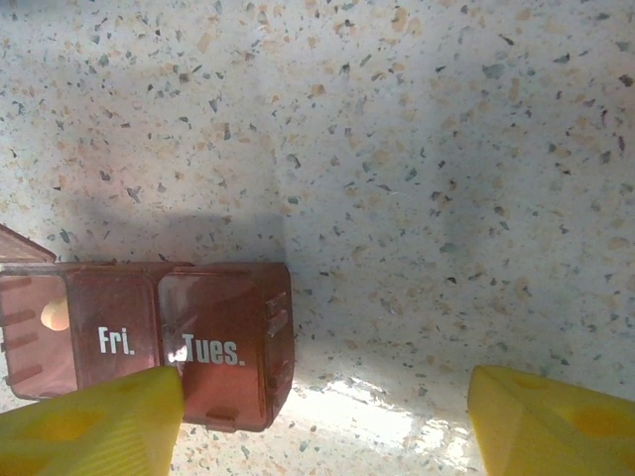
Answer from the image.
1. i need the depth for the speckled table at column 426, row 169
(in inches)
3.8 inches
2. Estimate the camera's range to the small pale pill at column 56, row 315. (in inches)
4.4 inches
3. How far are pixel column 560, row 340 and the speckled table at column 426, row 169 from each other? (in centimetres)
5.3 centimetres
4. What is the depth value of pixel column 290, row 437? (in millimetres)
115 millimetres
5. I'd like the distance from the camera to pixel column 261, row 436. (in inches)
4.6 inches
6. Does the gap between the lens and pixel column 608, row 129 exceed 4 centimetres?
yes
